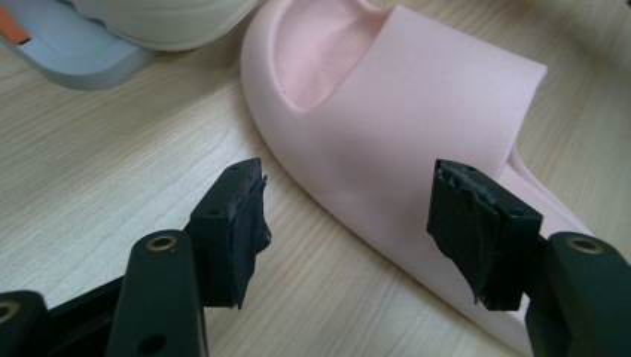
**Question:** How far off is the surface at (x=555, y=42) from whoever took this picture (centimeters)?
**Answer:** ~29.8 centimeters

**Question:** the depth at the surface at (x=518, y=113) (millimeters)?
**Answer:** ~121 millimeters

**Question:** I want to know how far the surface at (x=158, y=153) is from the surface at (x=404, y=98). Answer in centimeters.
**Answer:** ~11.7 centimeters

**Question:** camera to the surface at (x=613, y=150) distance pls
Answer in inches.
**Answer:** ~10.6 inches

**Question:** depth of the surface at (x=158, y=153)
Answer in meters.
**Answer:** ~0.156 meters

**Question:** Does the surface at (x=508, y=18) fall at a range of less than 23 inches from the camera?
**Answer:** Yes

